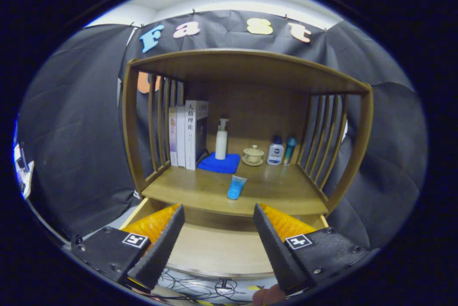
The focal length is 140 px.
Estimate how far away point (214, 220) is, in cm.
39.0
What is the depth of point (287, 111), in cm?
49.7
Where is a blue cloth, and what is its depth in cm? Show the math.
Pixel: (224, 166)
Edges: (201, 161), (238, 164)
Apparent span = √((238 − 201)² + (164 − 161)²) = 37 px
Physical span ≈ 13.8 cm
Depth = focal length × physical span ÷ apparent span = 140 × 13.8 ÷ 37 = 52.2 cm
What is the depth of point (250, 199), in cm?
34.3
